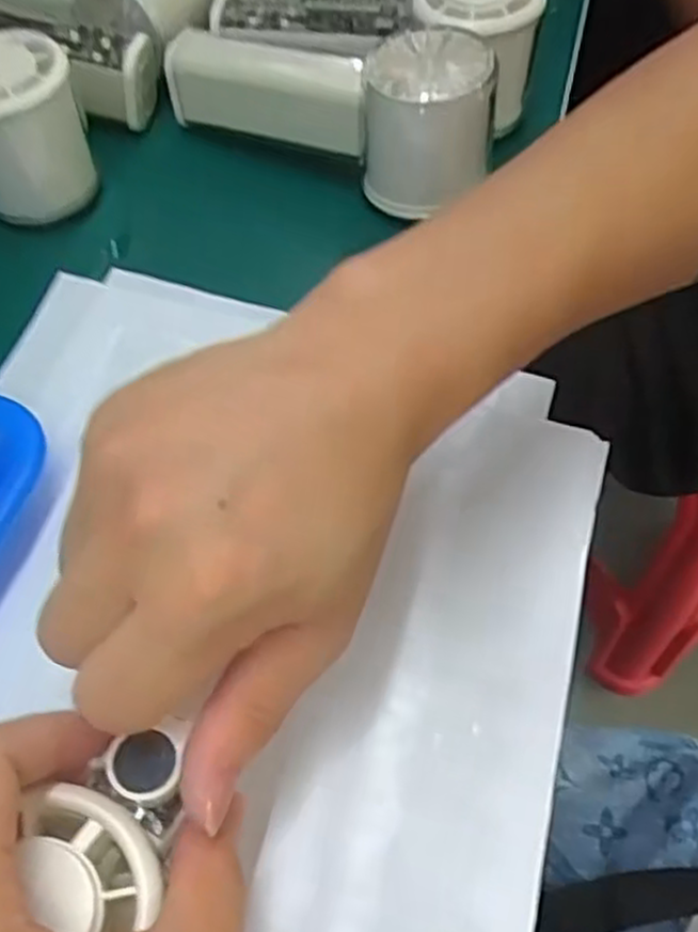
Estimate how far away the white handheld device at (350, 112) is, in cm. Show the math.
Edge pixels: (176, 118), (492, 118)
Physical size ≈ 14.2 cm
Size in pixels = 492 - 176 = 316 px
Focal length ≈ 820 px
Depth = focal length · physical size / size in pixels = 820 · 14.2 / 316 = 36.8 cm
